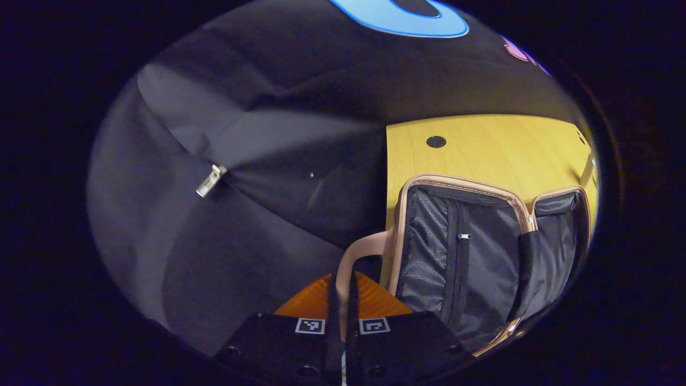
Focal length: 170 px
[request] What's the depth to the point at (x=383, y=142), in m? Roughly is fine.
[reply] Estimated at 0.51 meters.
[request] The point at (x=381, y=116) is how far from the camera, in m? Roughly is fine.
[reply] Approximately 0.44 meters.
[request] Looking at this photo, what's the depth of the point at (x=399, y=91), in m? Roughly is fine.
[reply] Close to 0.35 meters.
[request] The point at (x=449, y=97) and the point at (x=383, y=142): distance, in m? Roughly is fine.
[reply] Looks like 0.27 meters.
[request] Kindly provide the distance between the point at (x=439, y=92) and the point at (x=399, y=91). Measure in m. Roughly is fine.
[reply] Close to 0.11 meters.
